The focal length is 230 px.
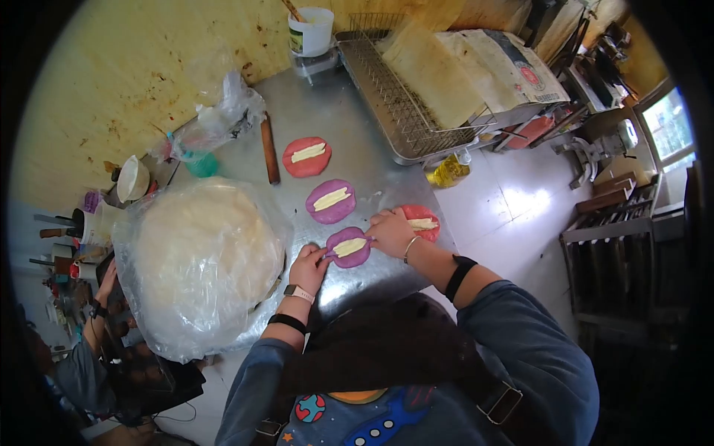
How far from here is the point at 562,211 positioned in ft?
4.650

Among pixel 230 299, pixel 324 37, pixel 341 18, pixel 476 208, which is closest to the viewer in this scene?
pixel 230 299

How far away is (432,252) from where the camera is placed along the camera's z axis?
1.285ft

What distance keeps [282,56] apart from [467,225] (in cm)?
136.0

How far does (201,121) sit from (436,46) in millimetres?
725

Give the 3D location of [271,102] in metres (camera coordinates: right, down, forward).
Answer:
(-0.269, -0.383, 0.643)

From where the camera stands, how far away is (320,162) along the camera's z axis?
1.884ft

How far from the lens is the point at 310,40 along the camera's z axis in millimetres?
466

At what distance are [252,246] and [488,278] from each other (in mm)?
483

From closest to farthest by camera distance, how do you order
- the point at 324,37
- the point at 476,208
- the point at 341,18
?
1. the point at 324,37
2. the point at 341,18
3. the point at 476,208

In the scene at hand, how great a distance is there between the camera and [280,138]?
61.7 centimetres

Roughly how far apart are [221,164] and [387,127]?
0.517 m

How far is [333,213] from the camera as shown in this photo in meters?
0.539

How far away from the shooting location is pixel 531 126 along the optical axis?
3.288 feet

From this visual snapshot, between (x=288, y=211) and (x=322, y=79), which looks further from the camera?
(x=322, y=79)

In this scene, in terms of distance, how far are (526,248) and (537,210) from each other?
0.376m

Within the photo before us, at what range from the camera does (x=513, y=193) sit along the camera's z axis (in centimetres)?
142.1

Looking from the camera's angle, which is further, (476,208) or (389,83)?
(476,208)

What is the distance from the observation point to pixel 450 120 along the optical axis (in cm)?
55.7

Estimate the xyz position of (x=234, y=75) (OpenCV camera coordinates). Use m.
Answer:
(-0.372, -0.448, 0.536)

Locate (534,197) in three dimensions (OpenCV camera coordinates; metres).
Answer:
(1.489, -0.178, 1.449)

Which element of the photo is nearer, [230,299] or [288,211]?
[230,299]

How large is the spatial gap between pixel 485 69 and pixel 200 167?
3.346ft
